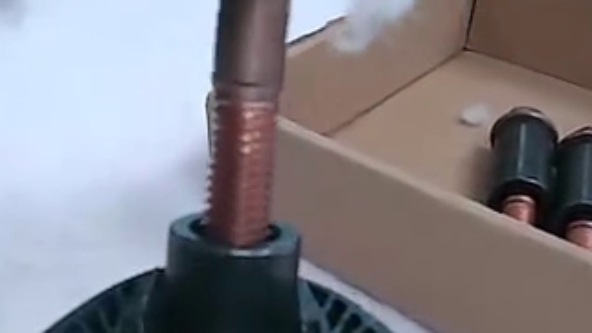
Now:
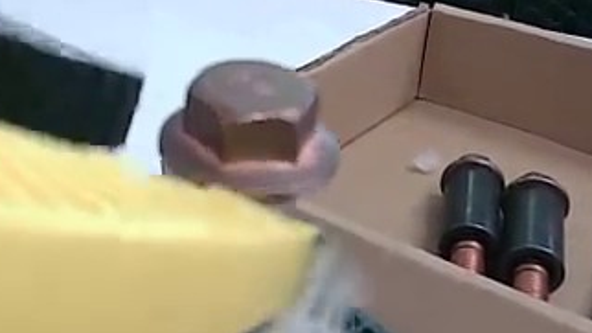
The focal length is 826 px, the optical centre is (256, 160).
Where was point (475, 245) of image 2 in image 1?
[526, 199]
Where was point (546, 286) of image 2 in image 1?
out of view
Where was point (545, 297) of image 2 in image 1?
out of view
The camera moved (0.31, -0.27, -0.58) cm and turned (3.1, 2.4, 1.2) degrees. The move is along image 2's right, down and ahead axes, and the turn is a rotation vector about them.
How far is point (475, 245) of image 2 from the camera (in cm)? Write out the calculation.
Match in image 1: (526, 199)
Lens distortion: small
Without the rotation = (526, 199) rotated by (-3.1, -2.4, -1.2) degrees = (490, 238)
Disparity in x = 490 − 475 = 15 px
Pixels from centre = 490 − 256 = 234 px
Depth = (focal length × move right − pixels from centre × move ahead) / disparity = (826 × 0.31 − 234 × (-0.58)) / 15 = (256.06 − (-135.72)) / 15 = 391.78 / 15 = 26.1 cm
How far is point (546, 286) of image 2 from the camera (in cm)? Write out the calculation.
Match in image 1: out of view, so can't triangulate
Estimated depth ≈ 24.4 cm
